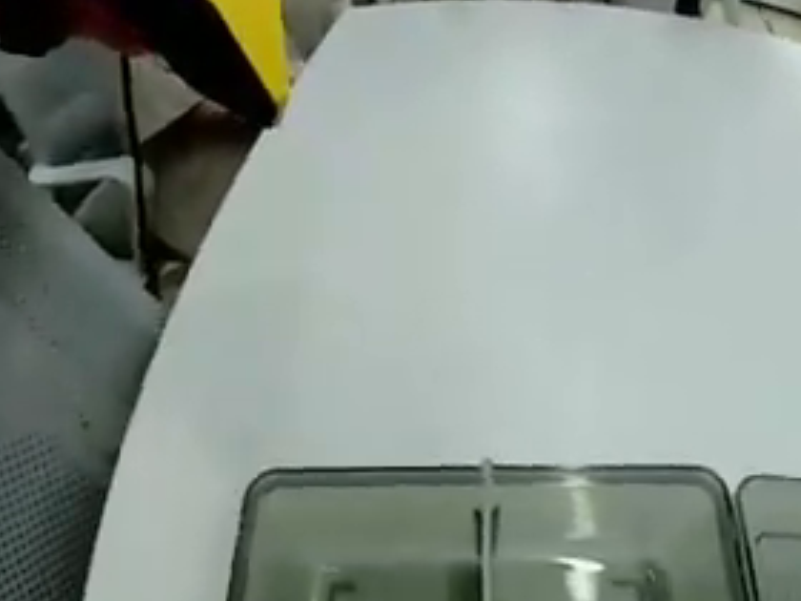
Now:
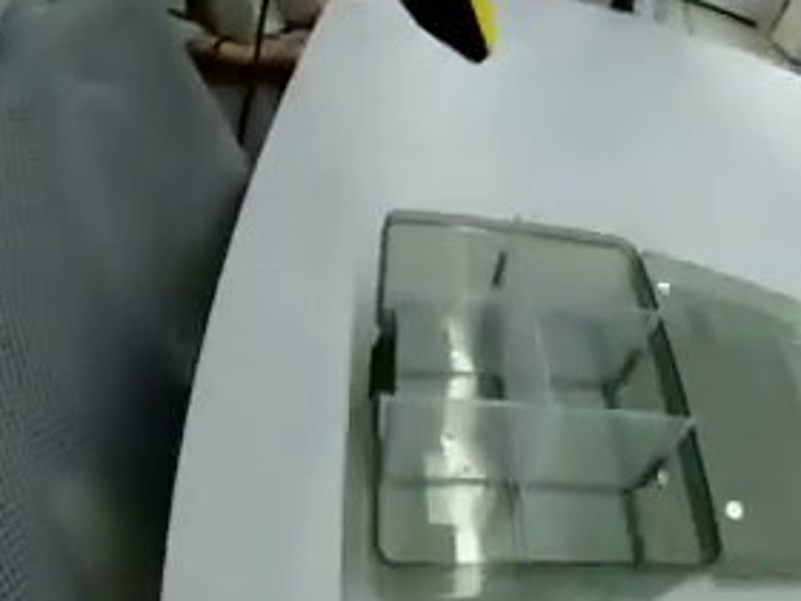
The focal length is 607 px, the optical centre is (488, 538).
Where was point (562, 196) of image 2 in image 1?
[618, 314]
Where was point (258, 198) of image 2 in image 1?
[174, 378]
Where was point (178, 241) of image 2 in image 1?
[65, 471]
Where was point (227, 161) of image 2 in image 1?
[137, 322]
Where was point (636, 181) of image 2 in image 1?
[730, 268]
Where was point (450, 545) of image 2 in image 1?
out of view
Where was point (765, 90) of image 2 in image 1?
out of view
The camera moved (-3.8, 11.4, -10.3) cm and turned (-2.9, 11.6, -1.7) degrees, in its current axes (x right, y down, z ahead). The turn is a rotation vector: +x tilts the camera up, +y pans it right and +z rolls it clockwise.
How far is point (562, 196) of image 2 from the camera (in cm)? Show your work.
In image 1: (618, 314)
Lens distortion: too large to triangulate
Depth by eye ≈ 33.8 cm
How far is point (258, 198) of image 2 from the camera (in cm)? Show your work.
In image 1: (174, 378)
Lens distortion: too large to triangulate
Depth by eye ≈ 29.1 cm
